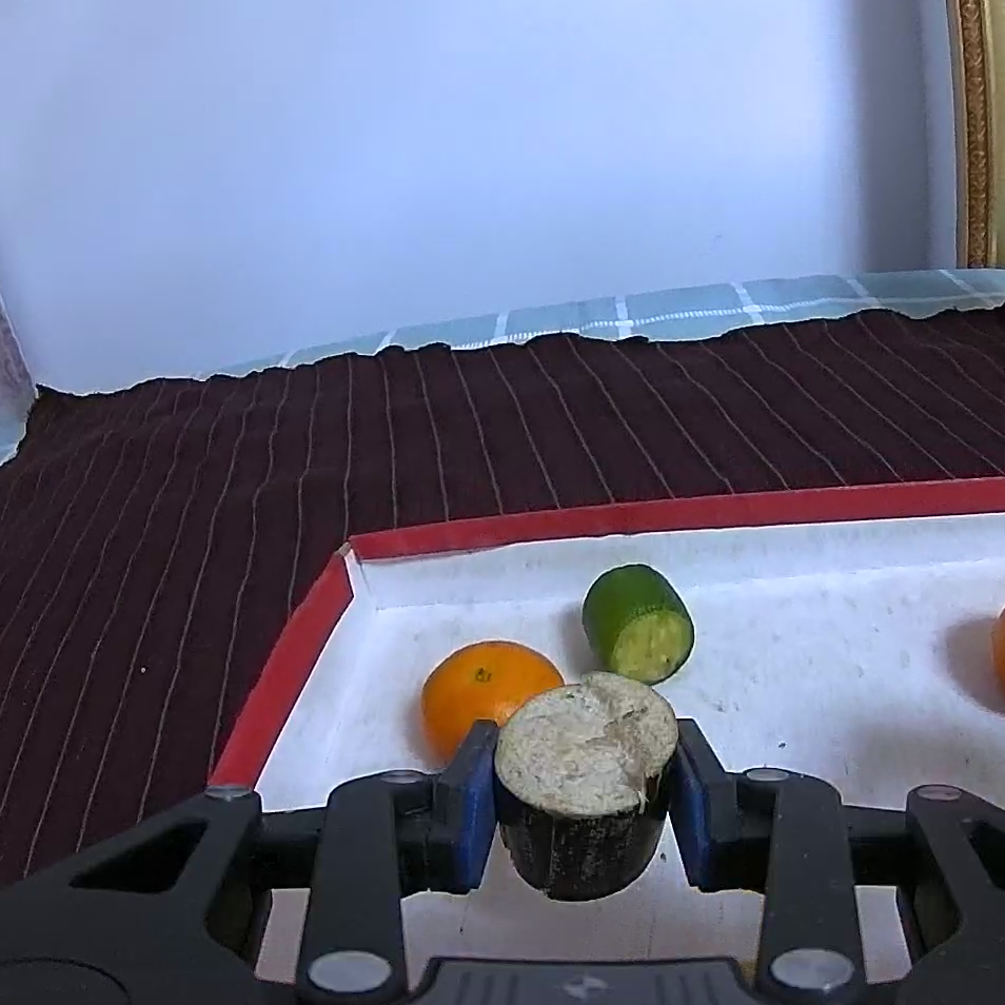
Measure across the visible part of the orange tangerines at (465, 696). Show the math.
Actual span ≈ 3.9 cm
Endpoints: (422, 726), (535, 650)
Span in the image = √((535 − 422)² + (726 − 650)²) = 136 px
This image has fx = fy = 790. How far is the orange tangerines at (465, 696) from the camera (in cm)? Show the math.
Distance = focal length × actual span / span in the image = 790 × 3.9 / 136 = 22.7 cm
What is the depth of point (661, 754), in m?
0.126
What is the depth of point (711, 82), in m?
0.657
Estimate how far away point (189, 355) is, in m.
0.878
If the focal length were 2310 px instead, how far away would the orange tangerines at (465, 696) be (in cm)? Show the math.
Distance = focal length × actual span / span in the image = 2310 × 3.9 / 136 = 66.2 cm
